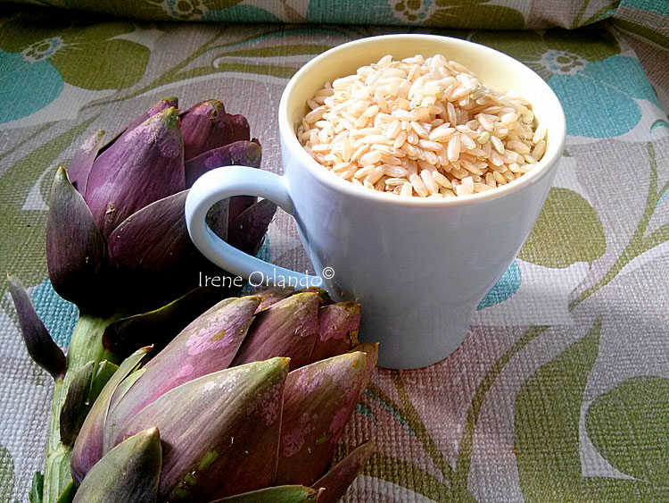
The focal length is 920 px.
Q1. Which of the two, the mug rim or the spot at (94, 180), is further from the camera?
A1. The spot at (94, 180) sits farther back.

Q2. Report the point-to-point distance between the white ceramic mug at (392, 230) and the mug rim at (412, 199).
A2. My estimate is 1.2cm.

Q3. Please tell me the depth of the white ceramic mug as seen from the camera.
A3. It's about 25.6cm away.

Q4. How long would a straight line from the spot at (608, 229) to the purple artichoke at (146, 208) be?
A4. Estimated: 18.4cm.

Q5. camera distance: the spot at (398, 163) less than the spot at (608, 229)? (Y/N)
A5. Y

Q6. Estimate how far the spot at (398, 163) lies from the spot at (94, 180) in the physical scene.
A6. About 9.8cm, straight-line.

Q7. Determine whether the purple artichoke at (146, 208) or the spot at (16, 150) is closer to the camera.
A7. The purple artichoke at (146, 208), I think.

